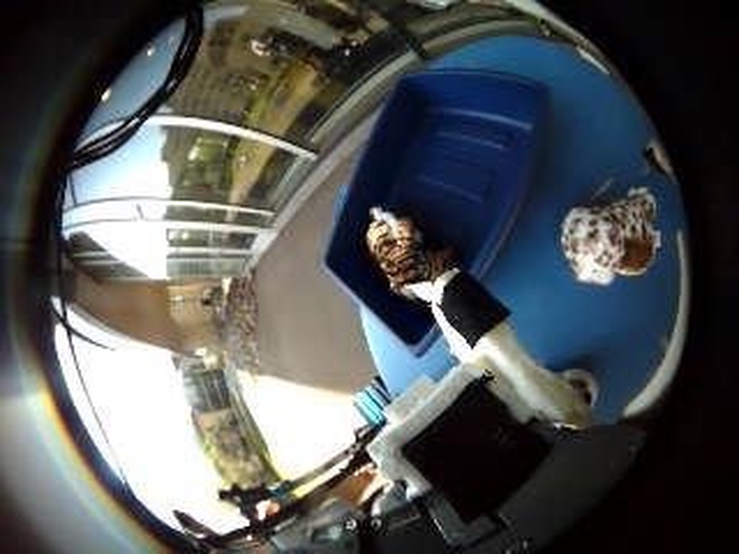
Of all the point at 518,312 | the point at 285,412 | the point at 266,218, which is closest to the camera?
the point at 518,312

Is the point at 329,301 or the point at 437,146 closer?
the point at 437,146

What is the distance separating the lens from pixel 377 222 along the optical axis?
0.871ft

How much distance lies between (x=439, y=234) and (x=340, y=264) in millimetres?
188

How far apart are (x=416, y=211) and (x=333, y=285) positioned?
1.426 meters

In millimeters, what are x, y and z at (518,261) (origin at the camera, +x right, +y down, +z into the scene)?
(208, -14, 194)

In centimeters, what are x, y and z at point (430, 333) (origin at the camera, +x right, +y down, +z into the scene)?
(7.2, 7.1, 18.8)

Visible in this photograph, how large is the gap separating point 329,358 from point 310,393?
34.25 inches

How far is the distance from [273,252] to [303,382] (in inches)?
81.24

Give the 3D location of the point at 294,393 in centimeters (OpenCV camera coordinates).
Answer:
(-119.9, 199.6, 238.2)

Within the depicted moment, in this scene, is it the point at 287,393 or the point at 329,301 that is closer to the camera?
the point at 329,301

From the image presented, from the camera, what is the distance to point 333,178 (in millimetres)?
1644

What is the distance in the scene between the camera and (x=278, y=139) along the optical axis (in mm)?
1139

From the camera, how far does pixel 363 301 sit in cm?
26.4

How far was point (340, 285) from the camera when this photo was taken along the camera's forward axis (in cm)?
29.3

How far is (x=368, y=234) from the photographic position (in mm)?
286

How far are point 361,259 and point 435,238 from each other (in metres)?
0.154

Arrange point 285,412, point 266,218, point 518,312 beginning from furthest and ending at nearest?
point 285,412 → point 266,218 → point 518,312

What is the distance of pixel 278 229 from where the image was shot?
241.5cm

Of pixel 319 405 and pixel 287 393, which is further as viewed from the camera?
pixel 287 393

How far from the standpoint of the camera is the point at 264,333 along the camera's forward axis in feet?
10.503

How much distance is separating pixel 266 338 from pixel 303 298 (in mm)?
1956

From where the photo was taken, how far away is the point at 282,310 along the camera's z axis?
2463 mm
